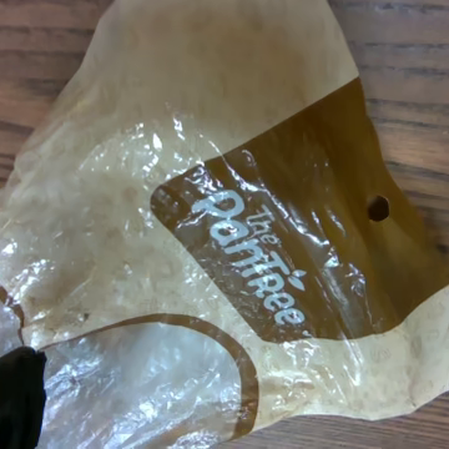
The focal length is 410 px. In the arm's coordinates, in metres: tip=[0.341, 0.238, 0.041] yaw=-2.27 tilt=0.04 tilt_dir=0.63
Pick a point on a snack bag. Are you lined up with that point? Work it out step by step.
Snack bag: pixel (236, 250)
Where the gripper would land: (261, 307)
Gap right in the picture: about -0.007 m
Gap up in the picture: about 0.020 m
Picture right, in the arm's axes = (cos(yaw), sin(yaw)) = (cos(-2.27), sin(-2.27)) = (-0.644, -0.765)
Picture up, in the arm's axes = (-sin(yaw), cos(yaw)) = (0.765, -0.644)
Move = gap right * picture right + gap up * picture up = -0.007 * (-0.644, -0.765) + 0.020 * (0.765, -0.644) = (0.020, -0.008) m
New position = tip + move = (0.341, 0.238) + (0.020, -0.008) = (0.361, 0.230) m
Length of the move = sqrt(0.020^2 + (-0.008)^2) = 0.022 m
Lined up (within 0.02 m)? 0.022 >= 0.02, so no
